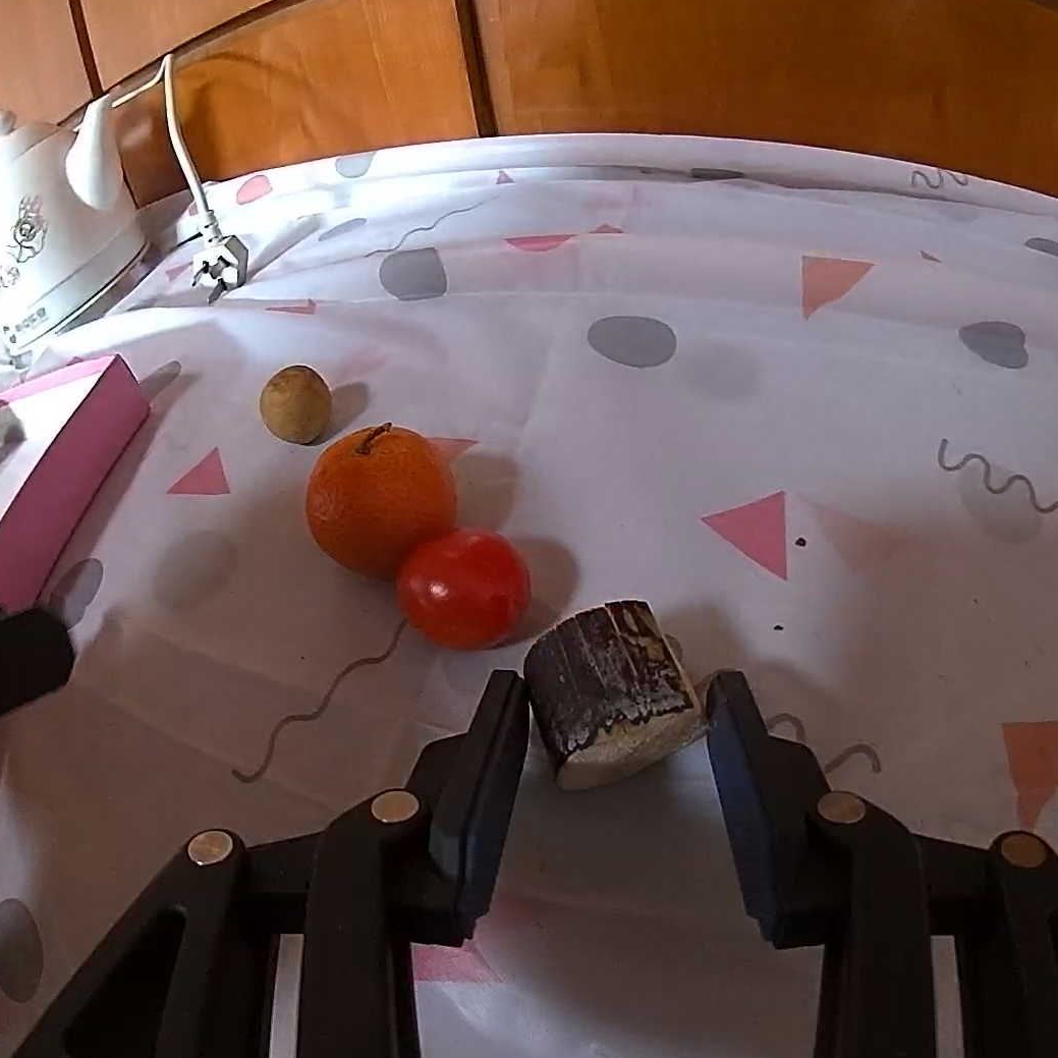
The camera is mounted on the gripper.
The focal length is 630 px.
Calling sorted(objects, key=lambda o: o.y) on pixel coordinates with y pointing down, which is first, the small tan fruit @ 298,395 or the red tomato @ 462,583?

the small tan fruit

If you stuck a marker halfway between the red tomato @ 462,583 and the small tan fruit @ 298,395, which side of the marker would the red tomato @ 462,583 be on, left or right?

right

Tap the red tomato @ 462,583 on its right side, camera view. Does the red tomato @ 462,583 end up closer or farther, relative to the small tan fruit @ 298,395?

closer

